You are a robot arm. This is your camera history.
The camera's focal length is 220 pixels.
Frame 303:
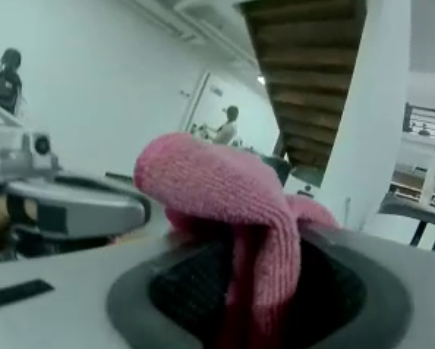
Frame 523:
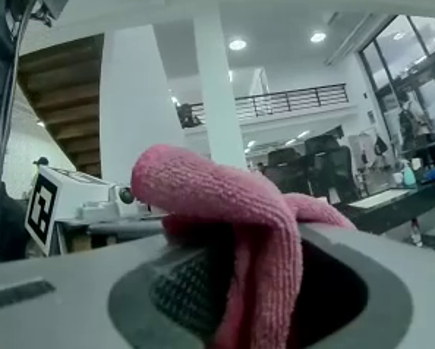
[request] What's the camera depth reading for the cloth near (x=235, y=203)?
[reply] ~7.9 centimeters.
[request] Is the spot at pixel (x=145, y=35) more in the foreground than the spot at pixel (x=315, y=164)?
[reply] No.
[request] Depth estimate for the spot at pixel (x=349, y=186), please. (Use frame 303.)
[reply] ~112.9 centimeters.
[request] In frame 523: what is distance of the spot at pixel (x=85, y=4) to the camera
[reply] ~148.9 centimeters.
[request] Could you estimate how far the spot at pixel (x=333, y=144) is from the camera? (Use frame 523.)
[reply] ~186.4 centimeters.
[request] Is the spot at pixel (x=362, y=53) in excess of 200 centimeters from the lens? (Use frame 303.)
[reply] No.
